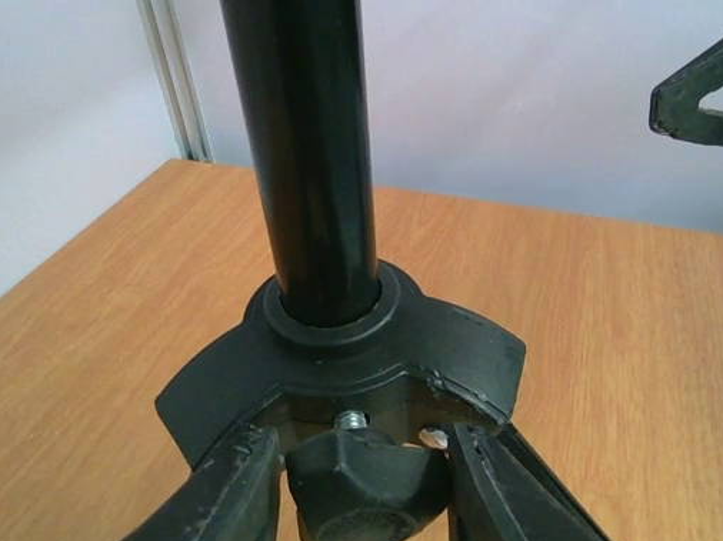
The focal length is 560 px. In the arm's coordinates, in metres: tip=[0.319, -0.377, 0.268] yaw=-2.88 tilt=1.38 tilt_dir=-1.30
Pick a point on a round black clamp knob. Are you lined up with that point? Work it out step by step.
Round black clamp knob: at (366, 491)
Where the gripper would land if lowered vertically: (363, 456)
Error right in the picture ≈ 0.000 m
Error up in the picture ≈ -0.010 m
Picture right, in the arm's axes = (cos(yaw), sin(yaw)) = (cos(-2.88), sin(-2.88)) = (-0.966, -0.259)
Picture up, in the arm's axes = (-sin(yaw), cos(yaw)) = (0.259, -0.966)
Move = error right × picture right + error up × picture up = 0.000 × (-0.966, -0.259) + (-0.010) × (0.259, -0.966) = (-0.003, 0.010) m
Target = tip + move = (0.319, -0.377) + (-0.003, 0.010) = (0.316, -0.367) m
Distance to move = √((-0.003)² + 0.010²) = 0.010 m
Lined up (within 0.02 m)? 0.010 < 0.02, so yes
